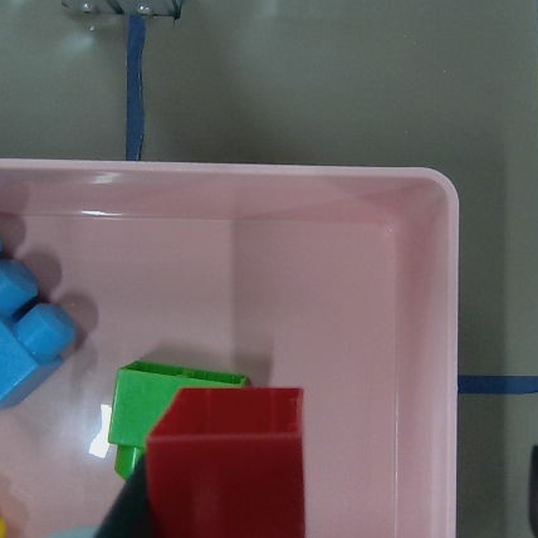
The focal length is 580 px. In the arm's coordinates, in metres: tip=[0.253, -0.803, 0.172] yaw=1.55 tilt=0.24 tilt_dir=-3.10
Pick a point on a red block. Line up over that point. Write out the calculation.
Red block: pixel (226, 473)
Spot straight below the gripper: (334, 393)
Error right in the image ~ -0.026 m
Error up in the image ~ 0.007 m (measured parallel to the ground, though from here the point appears below the landing spot)
Image right, in the arm's axes = (cos(yaw), sin(yaw)) = (cos(1.55), sin(1.55)) = (0.021, 1.000)
Image up, in the arm's axes = (-sin(yaw), cos(yaw)) = (-1.000, 0.021)
Move = error right * image right + error up * image up = -0.026 * (0.021, 1.000) + 0.007 * (-1.000, 0.021) = (-0.008, -0.026) m
Target = tip + move = (0.253, -0.803) + (-0.008, -0.026) = (0.245, -0.829) m
Distance to move = sqrt((-0.008)**2 + (-0.026)**2) = 0.027 m
Lined up already (within 0.02 m)? 0.027 >= 0.02, so no
